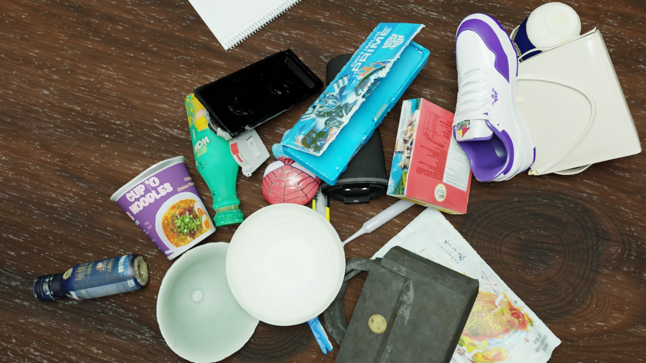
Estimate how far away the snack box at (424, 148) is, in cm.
69.5
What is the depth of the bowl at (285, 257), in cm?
70.0
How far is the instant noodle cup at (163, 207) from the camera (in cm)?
69.0
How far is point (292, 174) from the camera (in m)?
0.690
